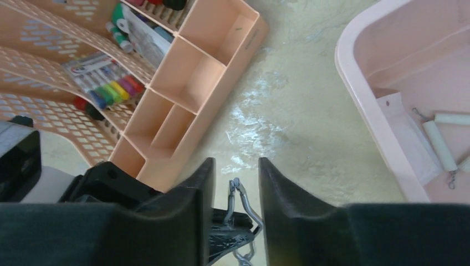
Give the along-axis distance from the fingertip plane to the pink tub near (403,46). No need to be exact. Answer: About 0.12 m along the axis.
